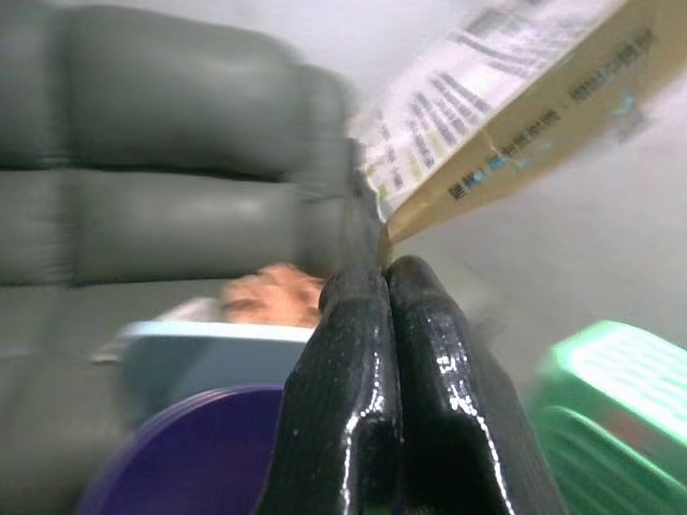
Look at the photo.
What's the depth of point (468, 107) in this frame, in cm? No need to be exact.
Estimated at 10 cm.
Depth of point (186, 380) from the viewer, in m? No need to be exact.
The depth is 0.49 m.
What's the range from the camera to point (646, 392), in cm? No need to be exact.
About 60 cm from the camera.
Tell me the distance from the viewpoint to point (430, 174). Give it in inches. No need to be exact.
4 in or so.
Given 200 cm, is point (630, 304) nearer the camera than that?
Yes
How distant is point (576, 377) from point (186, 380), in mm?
Roughly 528 mm.
